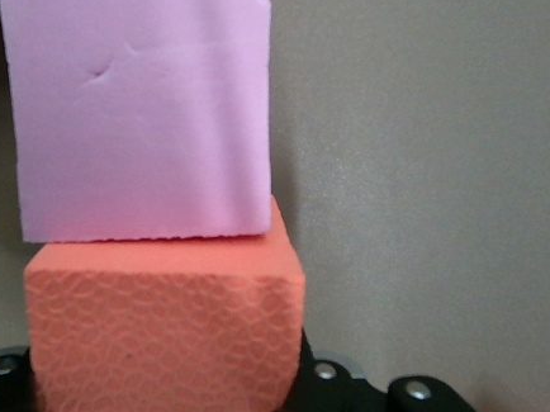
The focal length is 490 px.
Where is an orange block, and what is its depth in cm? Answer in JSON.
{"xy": [167, 341], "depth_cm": 10.6}
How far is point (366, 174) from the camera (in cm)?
17.4
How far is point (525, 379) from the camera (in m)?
0.190
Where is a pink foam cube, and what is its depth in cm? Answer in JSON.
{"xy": [138, 56], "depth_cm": 10.6}
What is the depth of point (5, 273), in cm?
18.1
